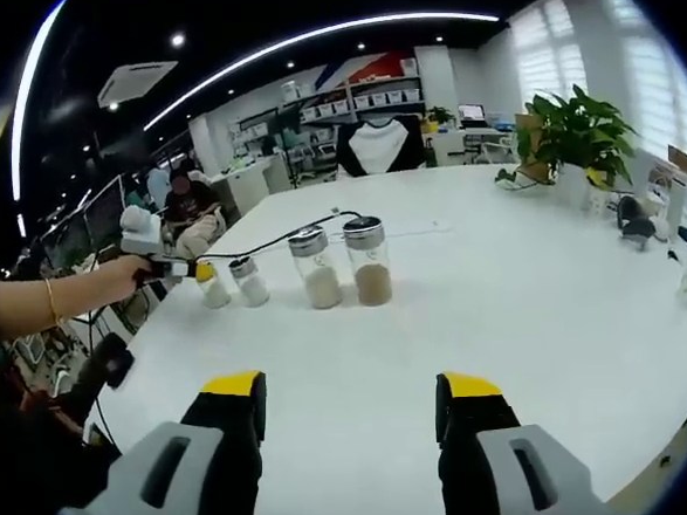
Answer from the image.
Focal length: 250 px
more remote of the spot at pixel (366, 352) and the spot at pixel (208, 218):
the spot at pixel (208, 218)
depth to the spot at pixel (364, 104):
4.2 metres
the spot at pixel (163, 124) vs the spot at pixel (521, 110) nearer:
the spot at pixel (521, 110)
